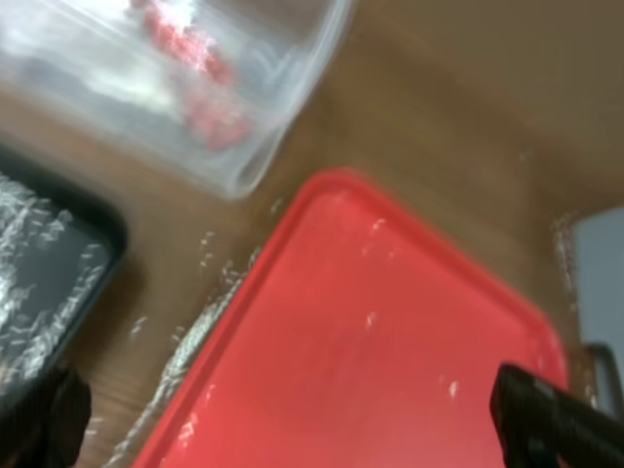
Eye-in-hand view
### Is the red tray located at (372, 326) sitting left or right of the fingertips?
right

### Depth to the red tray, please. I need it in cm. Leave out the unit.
32.9

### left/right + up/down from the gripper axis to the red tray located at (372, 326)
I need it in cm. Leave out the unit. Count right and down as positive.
(6.5, 13.7)

